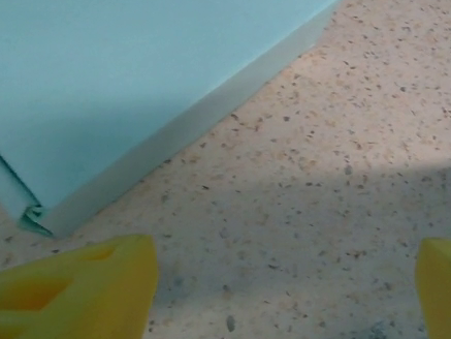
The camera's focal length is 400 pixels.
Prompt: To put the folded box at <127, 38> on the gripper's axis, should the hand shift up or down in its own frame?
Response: up

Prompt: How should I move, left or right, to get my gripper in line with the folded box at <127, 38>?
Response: left

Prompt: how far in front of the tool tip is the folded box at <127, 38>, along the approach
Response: 7.1 centimetres

